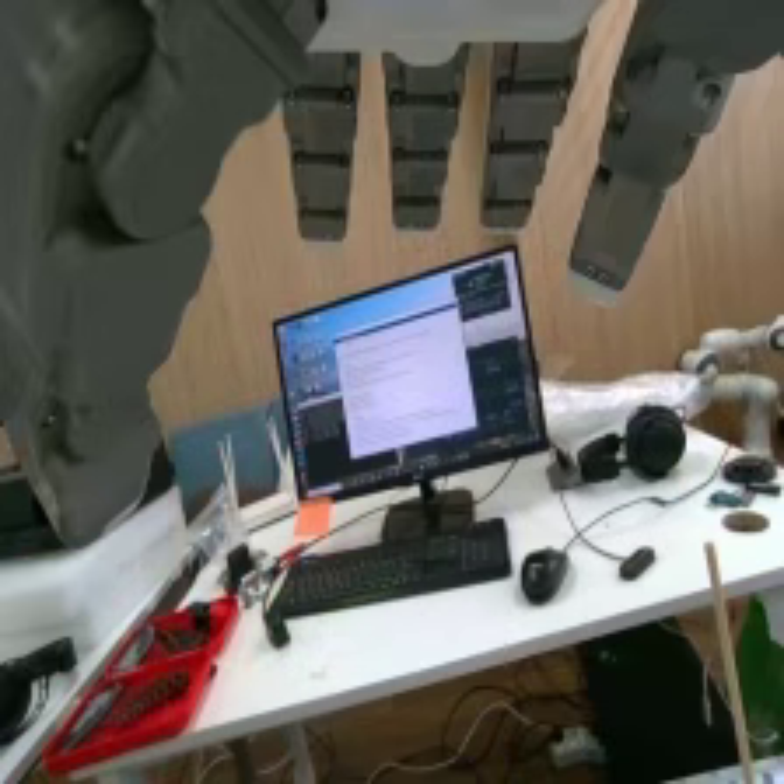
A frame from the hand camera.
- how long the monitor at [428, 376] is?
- About 53.5 centimetres, I think.
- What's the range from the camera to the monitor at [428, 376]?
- The monitor at [428, 376] sits about 99.9 centimetres away.
